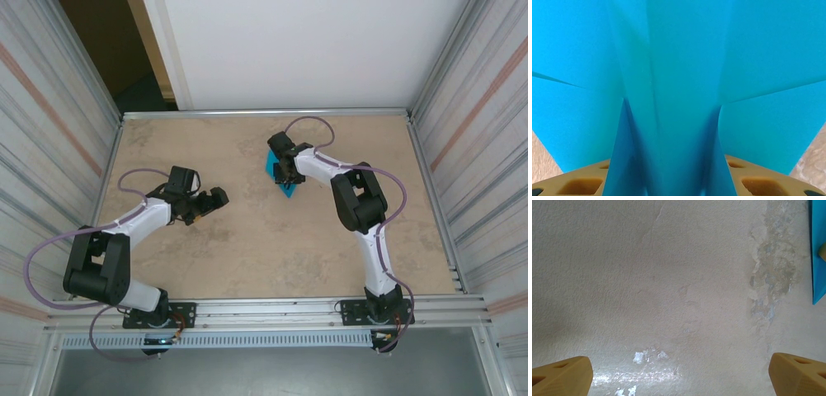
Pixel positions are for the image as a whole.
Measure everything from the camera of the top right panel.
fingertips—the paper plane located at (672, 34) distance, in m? 0.054
